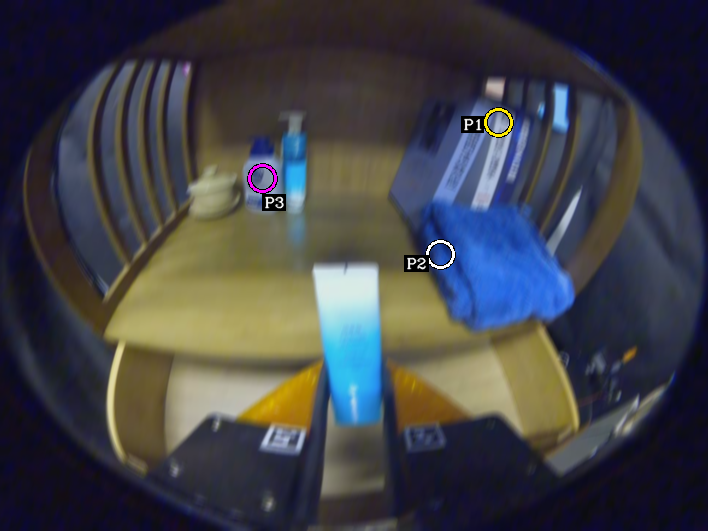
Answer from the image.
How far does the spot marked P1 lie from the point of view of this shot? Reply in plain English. Maybe 23.4cm.
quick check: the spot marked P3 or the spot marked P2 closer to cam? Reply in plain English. The spot marked P2 sits closer.
